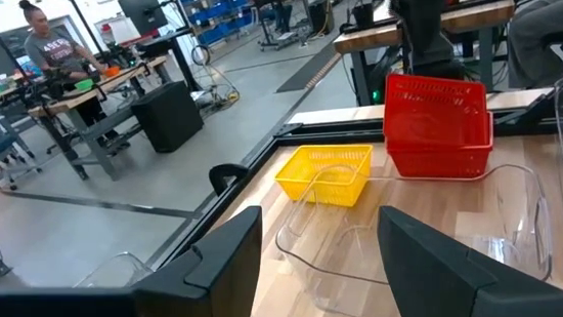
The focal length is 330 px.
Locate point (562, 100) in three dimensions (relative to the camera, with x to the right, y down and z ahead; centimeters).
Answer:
(44.7, -9.3, 50.6)

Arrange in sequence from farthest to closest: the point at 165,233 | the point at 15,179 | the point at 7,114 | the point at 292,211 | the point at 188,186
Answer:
the point at 15,179 → the point at 7,114 → the point at 188,186 → the point at 165,233 → the point at 292,211

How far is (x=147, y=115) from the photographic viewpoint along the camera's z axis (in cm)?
344.8

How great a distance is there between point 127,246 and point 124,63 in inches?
89.41

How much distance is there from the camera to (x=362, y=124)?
764 millimetres

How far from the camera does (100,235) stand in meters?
2.62

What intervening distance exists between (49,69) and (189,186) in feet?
6.03

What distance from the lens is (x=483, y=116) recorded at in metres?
0.50

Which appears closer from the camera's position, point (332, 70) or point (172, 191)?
point (172, 191)

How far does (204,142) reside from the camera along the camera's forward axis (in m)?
3.64

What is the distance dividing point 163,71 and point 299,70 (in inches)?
73.33

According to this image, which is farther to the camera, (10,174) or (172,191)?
(10,174)

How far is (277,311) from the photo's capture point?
1.386 ft

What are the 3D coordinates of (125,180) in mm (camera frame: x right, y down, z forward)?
(-1580, 220, 3414)

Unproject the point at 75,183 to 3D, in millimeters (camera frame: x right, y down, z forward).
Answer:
(-2311, 278, 3786)

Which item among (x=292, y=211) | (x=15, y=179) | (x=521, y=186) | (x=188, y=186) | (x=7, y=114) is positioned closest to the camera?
(x=521, y=186)

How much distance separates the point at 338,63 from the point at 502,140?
13.536 ft

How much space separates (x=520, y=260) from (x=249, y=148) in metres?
2.83

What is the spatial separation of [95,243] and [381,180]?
257.4cm

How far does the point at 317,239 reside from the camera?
51.3cm

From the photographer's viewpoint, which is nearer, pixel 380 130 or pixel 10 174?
pixel 380 130

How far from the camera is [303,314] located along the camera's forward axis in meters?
0.41

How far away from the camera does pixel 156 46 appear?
13.368ft
